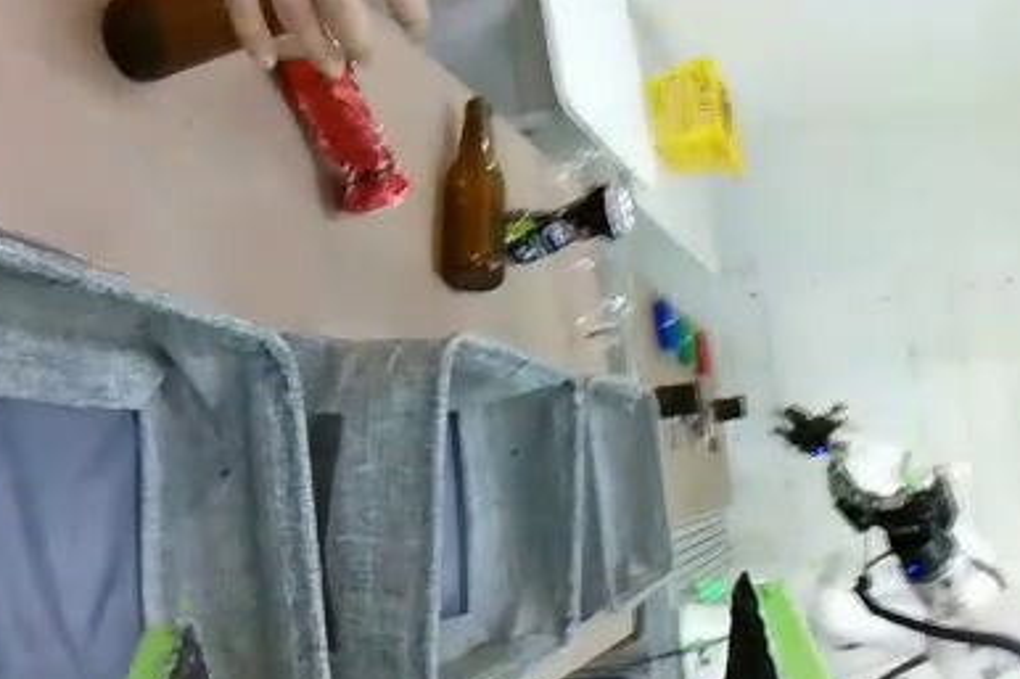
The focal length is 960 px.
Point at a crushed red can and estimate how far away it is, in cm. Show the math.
Pixel: (347, 133)
Opposite edges: (313, 144), (375, 114)
Size in pixels = √((375 − 313)² + (144 − 114)²) = 69 px
Actual size ≈ 4.6 cm
Distance = focal length × actual size / size in pixels = 960 × 4.6 / 69 = 64.0 cm
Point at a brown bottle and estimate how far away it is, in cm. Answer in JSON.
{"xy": [474, 196], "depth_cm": 80.5}
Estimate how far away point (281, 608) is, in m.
0.43
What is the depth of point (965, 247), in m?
3.31
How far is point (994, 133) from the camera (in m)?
3.28
